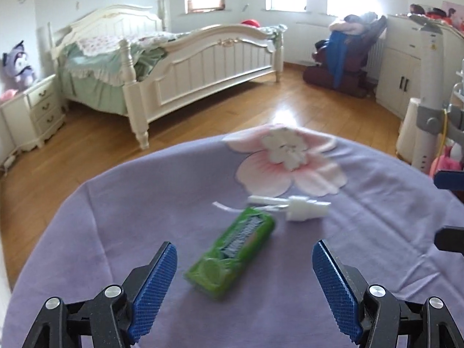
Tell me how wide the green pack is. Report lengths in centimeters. 2.9 cm
